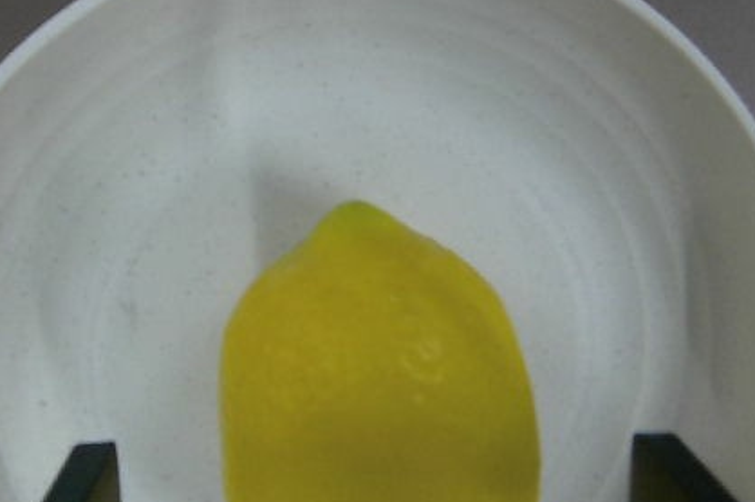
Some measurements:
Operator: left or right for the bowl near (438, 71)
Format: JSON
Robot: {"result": "right"}
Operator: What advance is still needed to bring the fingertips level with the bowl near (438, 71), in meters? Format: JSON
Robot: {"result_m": 0.03}
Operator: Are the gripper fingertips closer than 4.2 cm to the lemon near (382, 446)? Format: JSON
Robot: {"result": true}
